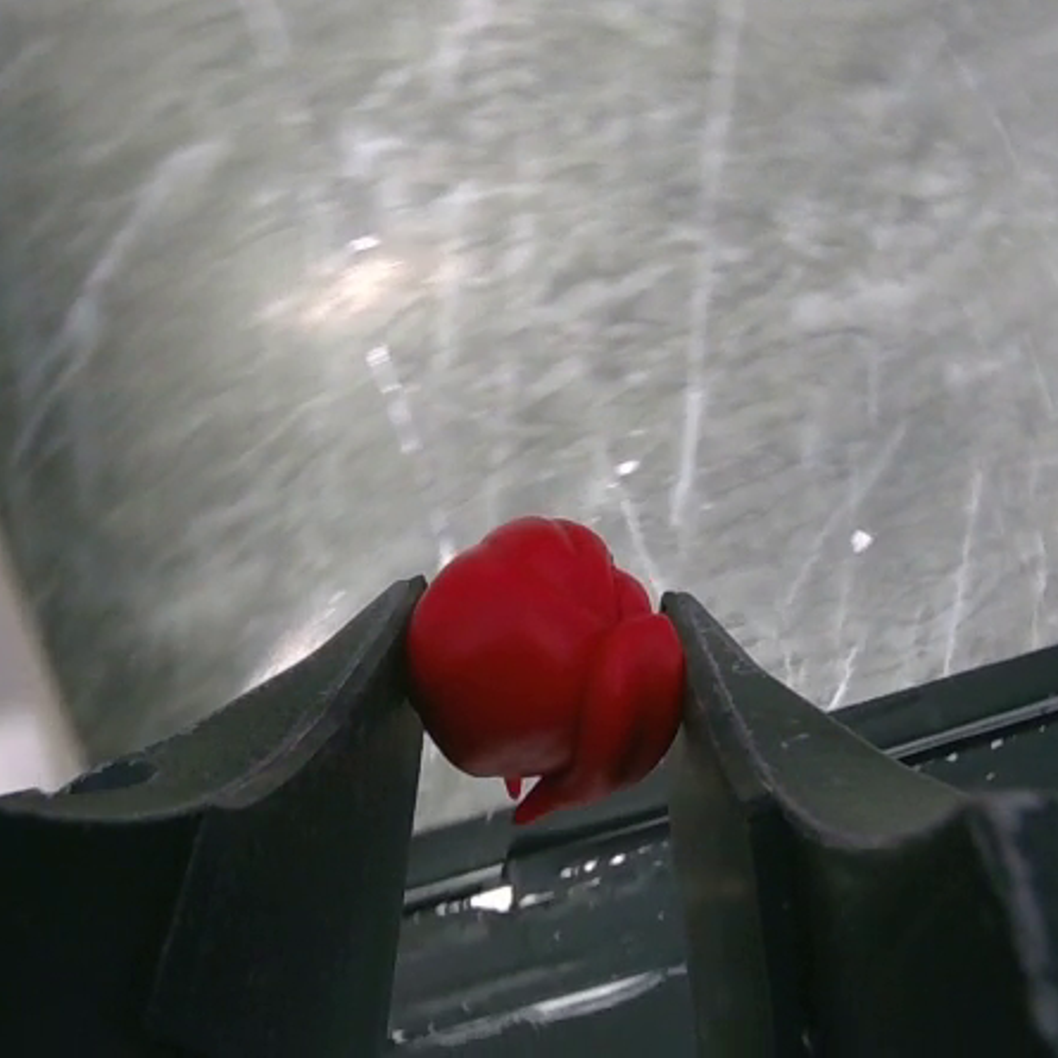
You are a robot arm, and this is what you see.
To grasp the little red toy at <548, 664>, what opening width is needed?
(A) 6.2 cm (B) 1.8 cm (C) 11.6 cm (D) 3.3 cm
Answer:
(D)
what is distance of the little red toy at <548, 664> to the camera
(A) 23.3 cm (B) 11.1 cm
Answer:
(B)
